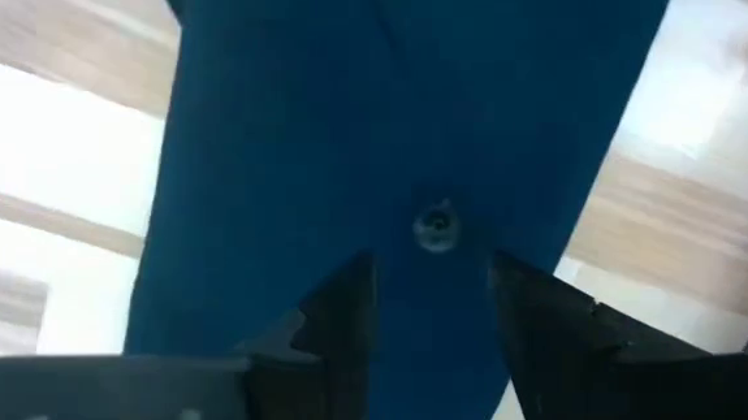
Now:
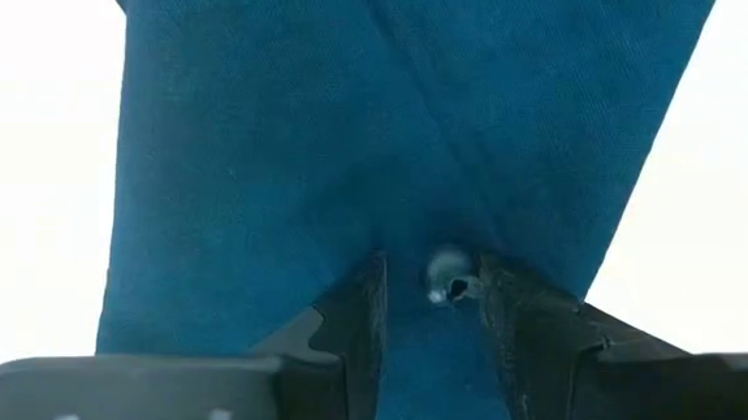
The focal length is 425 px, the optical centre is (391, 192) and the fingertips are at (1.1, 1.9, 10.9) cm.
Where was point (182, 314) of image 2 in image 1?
[209, 289]
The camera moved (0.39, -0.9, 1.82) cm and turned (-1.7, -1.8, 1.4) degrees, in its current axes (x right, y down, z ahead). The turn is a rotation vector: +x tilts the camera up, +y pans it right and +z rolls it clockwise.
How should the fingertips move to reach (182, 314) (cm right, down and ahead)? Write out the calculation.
Same point in image 1: (209, 289)
Lens distortion: small
Without the rotation = (209, 289) rotated by (1.7, 1.8, -1.4) degrees = (228, 279)
Disparity in x = 228 − 182 = 46 px
Pixels from centre = 228 − 391 = -163 px
Depth = (focal length × move right − pixels from centre × move ahead) ÷ disparity = (425 × 0.39 − (-163) × 1.82) ÷ 46 = (165.75 − (-296.66)) ÷ 46 = 462.41 ÷ 46 = 10.1 cm
Right of the camera = (x − centre x) × depth ÷ focal length = (182 − 391) × 10.1 ÷ 425 = -5.0 cm
Down from the camera = (y − centre y) × depth ÷ focal length = (314 − 192) × 10.1 ÷ 425 = 2.9 cm
From the fingertips = (right, down, depth) − fingertips = (-5.0, 2.9, 10.1) − (1.1, 1.9, 10.9) = (-6.1, 1.0, -0.8) cm
Would the fingertips close on that exact spot? no
